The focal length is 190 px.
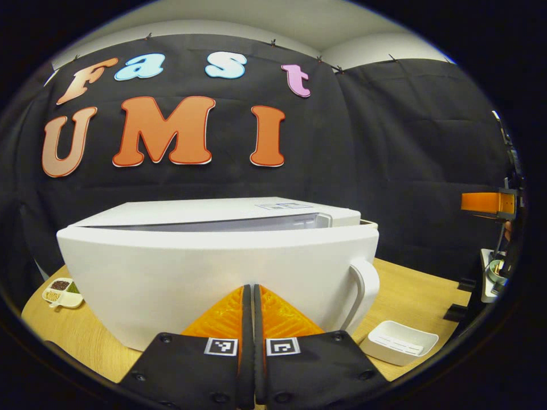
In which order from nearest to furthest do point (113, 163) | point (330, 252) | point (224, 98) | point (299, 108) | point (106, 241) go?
point (106, 241) < point (330, 252) < point (113, 163) < point (224, 98) < point (299, 108)

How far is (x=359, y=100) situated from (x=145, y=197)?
4.633 ft

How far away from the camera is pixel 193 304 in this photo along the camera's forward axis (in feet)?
0.43

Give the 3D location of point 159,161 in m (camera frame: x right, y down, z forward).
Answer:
(-0.397, -0.181, 0.539)

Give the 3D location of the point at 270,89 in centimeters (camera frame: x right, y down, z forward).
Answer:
(0.8, -64.0, 72.9)

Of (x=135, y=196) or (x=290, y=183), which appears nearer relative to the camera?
(x=135, y=196)

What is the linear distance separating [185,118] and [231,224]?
0.60m

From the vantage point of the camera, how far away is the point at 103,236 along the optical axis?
107mm

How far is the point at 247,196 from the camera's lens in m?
0.74

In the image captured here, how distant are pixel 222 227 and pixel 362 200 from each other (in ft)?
3.42

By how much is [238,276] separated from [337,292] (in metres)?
0.11

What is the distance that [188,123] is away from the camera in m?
0.57

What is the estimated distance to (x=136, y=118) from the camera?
1.503 ft

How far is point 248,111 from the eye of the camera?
26.98 inches

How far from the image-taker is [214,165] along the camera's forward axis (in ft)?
2.13

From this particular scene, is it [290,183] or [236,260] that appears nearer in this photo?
[236,260]

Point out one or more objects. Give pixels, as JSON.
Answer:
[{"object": "white handle", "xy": [362, 290]}, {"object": "wooden table", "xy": [414, 290]}, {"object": "empty white tray", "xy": [400, 341]}, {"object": "white microwave", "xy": [203, 213]}, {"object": "sectioned dish", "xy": [61, 290]}]

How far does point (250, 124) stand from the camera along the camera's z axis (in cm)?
69.9
